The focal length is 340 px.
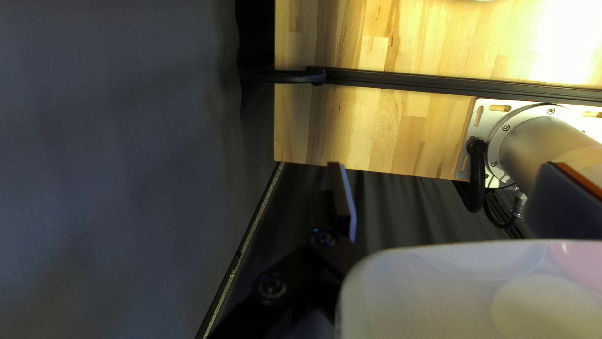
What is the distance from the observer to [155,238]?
41.3 cm

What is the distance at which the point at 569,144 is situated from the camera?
0.356 meters

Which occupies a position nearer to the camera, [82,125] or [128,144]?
[82,125]

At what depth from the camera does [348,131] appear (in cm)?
51.0

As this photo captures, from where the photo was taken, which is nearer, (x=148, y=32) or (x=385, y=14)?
(x=148, y=32)

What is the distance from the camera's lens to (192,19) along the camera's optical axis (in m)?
0.437

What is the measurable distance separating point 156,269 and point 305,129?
28.7cm

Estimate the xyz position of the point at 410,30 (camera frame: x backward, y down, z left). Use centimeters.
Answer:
(-43.4, -19.0, -14.5)

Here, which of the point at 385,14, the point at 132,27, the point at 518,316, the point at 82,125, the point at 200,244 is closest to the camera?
the point at 518,316

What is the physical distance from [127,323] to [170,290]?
8.6 centimetres

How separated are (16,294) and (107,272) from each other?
3.62 inches

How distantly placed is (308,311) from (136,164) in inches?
12.72

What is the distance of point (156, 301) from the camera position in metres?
0.433

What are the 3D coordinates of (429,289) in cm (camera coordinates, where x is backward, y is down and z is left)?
(-6.8, 2.3, -2.7)

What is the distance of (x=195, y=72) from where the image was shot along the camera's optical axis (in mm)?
461

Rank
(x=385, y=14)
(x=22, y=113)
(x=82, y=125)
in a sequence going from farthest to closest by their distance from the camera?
(x=385, y=14) > (x=82, y=125) > (x=22, y=113)

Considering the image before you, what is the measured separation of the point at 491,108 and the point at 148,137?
1.458 ft

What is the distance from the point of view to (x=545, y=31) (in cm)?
41.2

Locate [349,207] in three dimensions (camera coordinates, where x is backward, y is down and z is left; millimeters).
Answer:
(-111, 10, -17)

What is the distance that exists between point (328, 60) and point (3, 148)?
14.51 inches

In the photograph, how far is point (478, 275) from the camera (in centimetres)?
7.1

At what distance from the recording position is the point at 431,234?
661 millimetres

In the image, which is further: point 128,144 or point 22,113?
point 128,144
